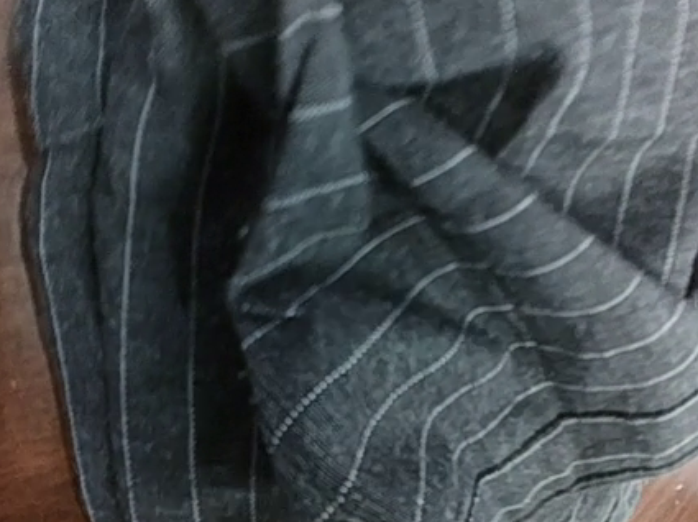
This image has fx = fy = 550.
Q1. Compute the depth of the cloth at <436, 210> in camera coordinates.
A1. 3.6 inches

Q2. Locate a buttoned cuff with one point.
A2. can't see any buttoned cuff

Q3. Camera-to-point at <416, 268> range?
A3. 3.8 inches

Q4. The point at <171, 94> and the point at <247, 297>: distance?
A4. 1.4 inches

